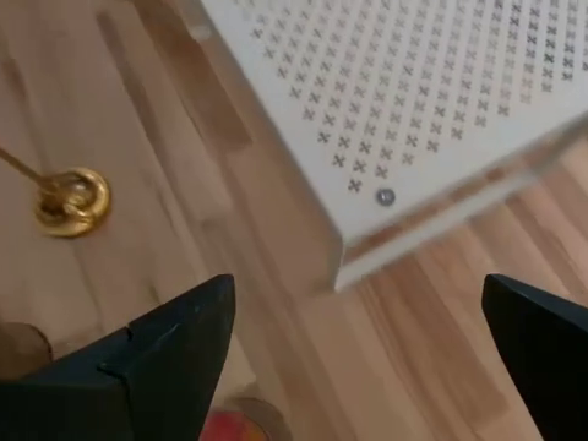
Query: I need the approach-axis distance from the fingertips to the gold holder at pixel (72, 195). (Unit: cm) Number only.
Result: 23.4
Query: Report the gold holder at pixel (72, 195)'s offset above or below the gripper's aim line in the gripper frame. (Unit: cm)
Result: 4.4 down
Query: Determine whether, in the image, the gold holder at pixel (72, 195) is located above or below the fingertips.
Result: Above.
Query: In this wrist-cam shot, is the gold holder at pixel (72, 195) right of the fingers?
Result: No.
